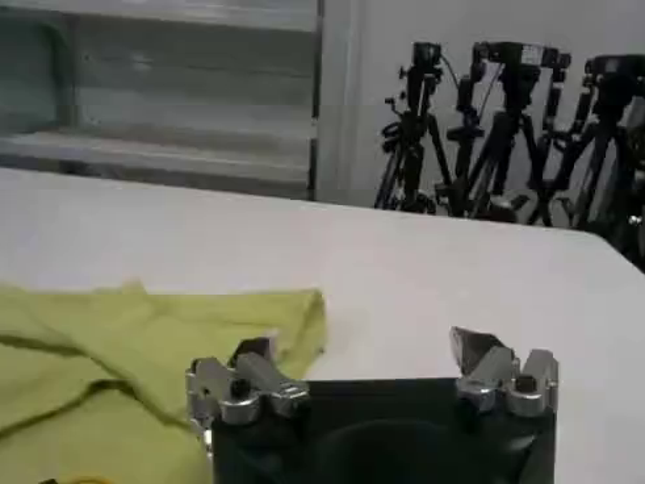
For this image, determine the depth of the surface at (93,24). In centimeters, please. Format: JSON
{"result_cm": 147.5}
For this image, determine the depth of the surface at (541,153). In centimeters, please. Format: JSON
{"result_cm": 125.6}
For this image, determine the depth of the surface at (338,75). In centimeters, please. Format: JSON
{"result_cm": 143.9}
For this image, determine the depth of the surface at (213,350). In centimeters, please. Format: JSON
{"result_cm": 33.0}
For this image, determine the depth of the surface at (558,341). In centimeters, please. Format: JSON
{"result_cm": 36.2}
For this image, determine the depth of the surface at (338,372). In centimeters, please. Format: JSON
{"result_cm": 31.6}
